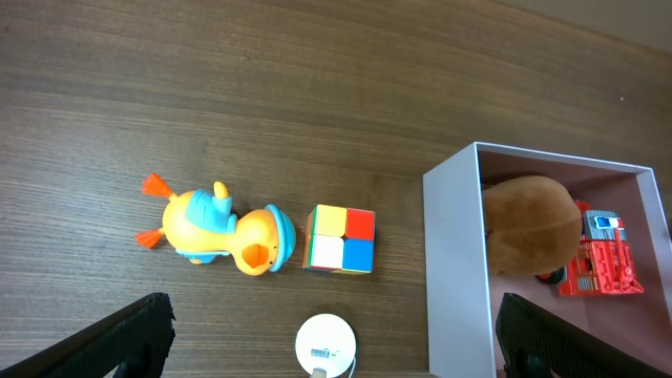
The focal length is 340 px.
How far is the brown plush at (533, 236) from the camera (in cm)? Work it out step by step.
True size ≈ 8.5 cm
Edges: (529, 176), (537, 273)
Apparent size = √((537 - 529)² + (273 - 176)²) = 97 px
Depth = focal length · true size / apparent size = 340 · 8.5 / 97 = 29.8 cm
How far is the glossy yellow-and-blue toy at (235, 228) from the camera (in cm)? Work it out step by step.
True size ≈ 10.0 cm
Edges: (163, 214), (294, 240)
Apparent size = √((294 - 163)² + (240 - 214)²) = 134 px
Depth = focal length · true size / apparent size = 340 · 10.0 / 134 = 25.4 cm
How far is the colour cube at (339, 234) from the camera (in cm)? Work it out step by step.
True size ≈ 5.2 cm
Edges: (337, 272), (342, 208)
Apparent size = √((342 - 337)² + (272 - 208)²) = 64 px
Depth = focal length · true size / apparent size = 340 · 5.2 / 64 = 27.6 cm
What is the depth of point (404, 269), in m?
0.33
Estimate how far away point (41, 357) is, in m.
0.06
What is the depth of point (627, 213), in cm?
32.7
